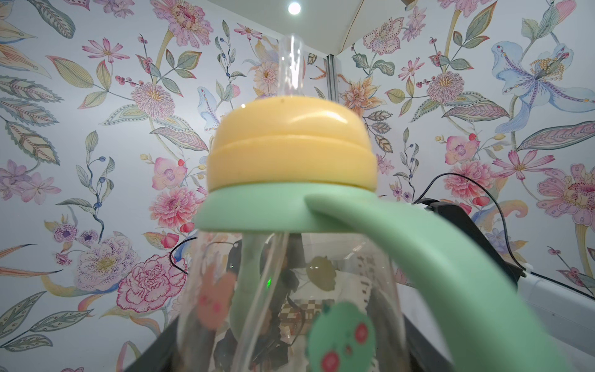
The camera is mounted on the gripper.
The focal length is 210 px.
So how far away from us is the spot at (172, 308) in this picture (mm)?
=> 573 millimetres
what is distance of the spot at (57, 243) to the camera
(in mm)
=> 454 millimetres
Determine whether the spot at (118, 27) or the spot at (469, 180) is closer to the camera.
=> the spot at (118, 27)
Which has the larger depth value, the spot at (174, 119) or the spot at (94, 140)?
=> the spot at (174, 119)
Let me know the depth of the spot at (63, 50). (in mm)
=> 484 millimetres
